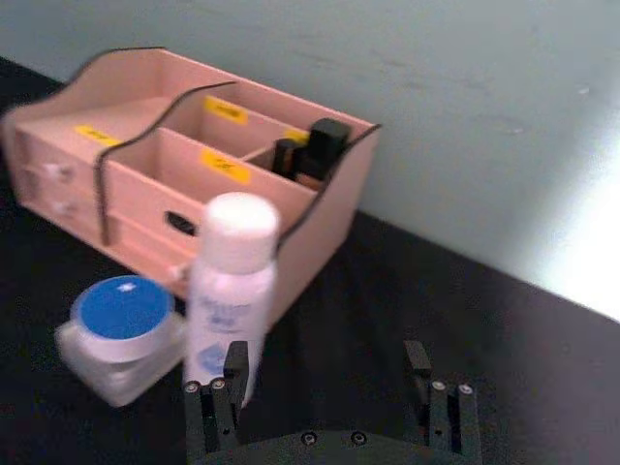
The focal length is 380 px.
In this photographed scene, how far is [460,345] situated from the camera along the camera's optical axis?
34.3cm

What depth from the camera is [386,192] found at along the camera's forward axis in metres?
0.496

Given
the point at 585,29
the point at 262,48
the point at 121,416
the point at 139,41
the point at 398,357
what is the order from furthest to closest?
1. the point at 139,41
2. the point at 262,48
3. the point at 585,29
4. the point at 398,357
5. the point at 121,416

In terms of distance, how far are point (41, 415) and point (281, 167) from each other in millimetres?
236

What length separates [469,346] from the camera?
344 mm

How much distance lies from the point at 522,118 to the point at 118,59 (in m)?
0.425

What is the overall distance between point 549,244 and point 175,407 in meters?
0.423

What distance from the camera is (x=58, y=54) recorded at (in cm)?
63.9

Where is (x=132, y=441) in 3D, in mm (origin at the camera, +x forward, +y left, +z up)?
(227, 105, -125)

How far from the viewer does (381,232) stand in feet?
1.544

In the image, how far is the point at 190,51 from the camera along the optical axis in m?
0.527

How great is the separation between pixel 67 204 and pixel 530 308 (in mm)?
476

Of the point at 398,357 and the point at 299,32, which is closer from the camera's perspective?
the point at 398,357

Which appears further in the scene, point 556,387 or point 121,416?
point 556,387

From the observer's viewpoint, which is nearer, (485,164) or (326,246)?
(326,246)

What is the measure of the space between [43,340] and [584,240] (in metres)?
0.520

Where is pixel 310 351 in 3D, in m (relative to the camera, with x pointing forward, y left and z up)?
(0.303, -0.002, -0.094)

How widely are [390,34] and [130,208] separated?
32.3 cm

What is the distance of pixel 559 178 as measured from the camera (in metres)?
0.403

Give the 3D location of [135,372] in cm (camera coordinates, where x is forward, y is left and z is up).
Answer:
(23.0, 10.5, -8.5)

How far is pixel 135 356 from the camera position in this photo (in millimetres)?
222

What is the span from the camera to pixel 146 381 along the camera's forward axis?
24.6cm

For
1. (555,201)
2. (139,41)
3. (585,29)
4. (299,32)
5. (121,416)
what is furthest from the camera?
(139,41)
